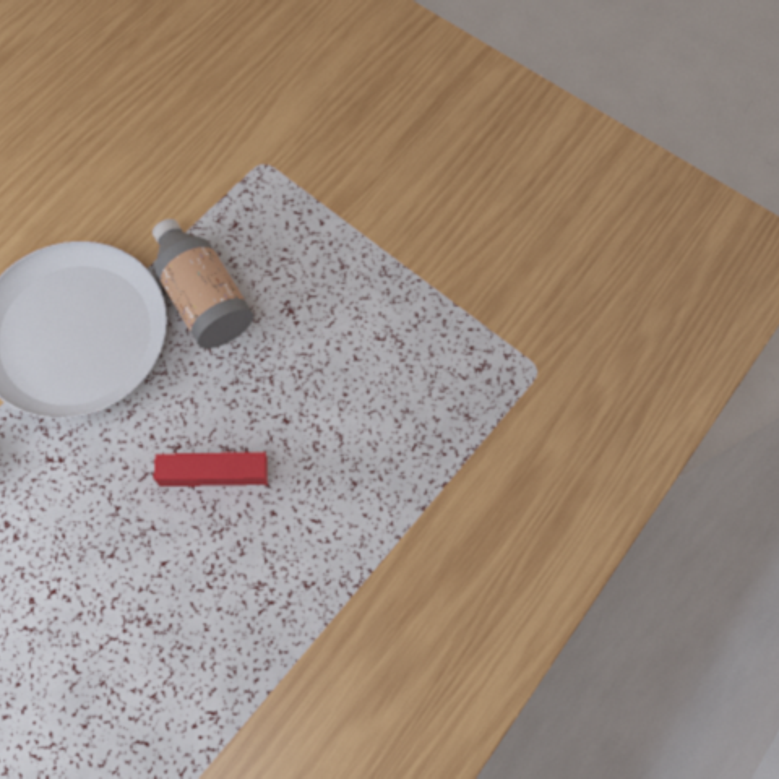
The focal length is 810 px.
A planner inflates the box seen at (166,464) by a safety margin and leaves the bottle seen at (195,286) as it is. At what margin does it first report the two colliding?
116 mm
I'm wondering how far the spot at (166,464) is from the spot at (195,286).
183 mm
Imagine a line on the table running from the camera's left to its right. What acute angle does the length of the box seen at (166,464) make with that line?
3°
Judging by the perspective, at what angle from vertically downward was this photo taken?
20°
